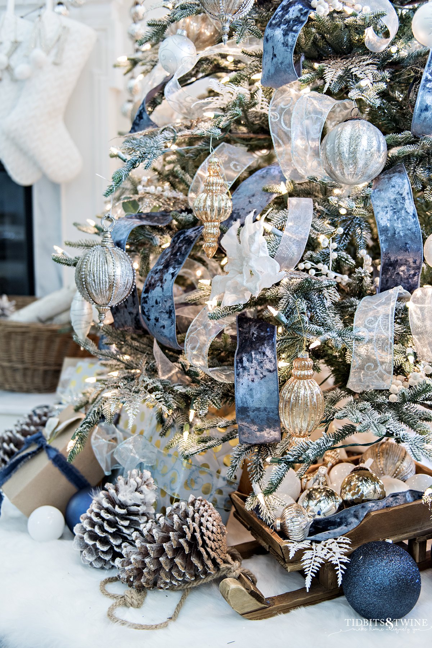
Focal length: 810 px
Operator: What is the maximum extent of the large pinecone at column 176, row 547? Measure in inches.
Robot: About 6.2in, I think.
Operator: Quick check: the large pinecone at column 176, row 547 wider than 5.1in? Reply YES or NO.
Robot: NO
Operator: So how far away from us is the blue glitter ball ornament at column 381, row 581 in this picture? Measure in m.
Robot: 1.009m, roughly.
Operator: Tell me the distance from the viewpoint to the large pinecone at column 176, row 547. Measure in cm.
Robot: Close to 109.0cm.
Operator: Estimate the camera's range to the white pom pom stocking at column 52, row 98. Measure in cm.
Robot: It's about 201.7cm away.
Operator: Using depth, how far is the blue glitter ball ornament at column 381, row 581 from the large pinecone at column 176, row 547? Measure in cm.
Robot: About 27.4cm apart.
